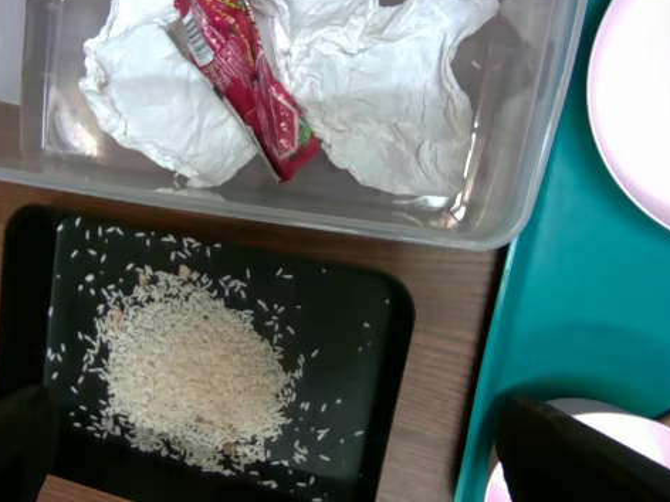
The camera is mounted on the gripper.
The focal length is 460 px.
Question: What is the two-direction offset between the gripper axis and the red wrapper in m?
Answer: 0.04 m left, then 0.08 m up

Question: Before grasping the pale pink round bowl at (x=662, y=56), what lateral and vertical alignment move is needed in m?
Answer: 0.21 m right, then 0.06 m up

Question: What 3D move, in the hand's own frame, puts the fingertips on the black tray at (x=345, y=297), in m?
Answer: 0.04 m right, then 0.09 m down, then 0.19 m forward

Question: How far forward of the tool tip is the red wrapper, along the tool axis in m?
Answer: 0.23 m

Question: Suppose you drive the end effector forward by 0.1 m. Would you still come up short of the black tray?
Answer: yes

